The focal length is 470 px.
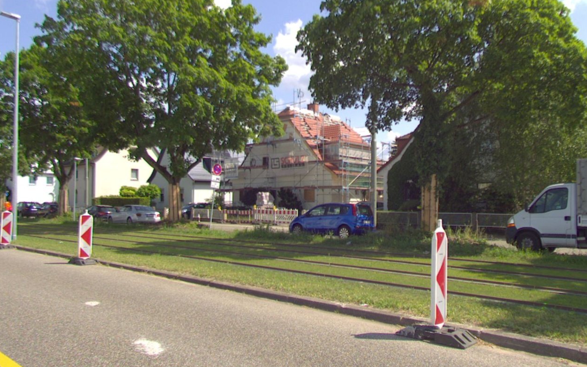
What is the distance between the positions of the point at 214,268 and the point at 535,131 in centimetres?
1582

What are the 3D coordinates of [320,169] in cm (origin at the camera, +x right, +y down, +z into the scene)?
(227, -111, 3798)

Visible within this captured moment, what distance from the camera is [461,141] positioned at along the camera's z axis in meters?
22.4

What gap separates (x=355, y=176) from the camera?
38.6 meters

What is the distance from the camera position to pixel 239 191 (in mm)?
43566

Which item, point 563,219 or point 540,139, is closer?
point 563,219

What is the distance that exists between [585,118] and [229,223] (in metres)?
27.0

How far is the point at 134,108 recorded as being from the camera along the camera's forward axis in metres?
25.8

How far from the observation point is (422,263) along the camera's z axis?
448 inches

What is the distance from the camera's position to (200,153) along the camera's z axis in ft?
94.2

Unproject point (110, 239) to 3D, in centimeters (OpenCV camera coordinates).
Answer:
(-814, 242, 2125)

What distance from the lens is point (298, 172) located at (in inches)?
1513

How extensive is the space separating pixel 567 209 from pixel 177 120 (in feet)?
61.5

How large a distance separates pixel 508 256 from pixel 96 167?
58.8 m

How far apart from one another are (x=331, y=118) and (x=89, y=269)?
3763cm

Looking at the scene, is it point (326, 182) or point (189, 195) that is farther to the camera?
point (189, 195)

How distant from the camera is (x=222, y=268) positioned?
10968 millimetres

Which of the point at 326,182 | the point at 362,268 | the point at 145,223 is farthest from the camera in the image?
the point at 326,182

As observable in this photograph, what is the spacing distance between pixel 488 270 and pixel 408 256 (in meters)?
3.34

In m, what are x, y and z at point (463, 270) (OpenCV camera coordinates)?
(3.85, 1.93, 10.35)

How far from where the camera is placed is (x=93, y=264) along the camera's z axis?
1148cm

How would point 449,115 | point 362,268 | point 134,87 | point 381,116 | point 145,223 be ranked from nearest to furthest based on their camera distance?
point 362,268, point 449,115, point 381,116, point 134,87, point 145,223

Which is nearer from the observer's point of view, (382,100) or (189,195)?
(382,100)
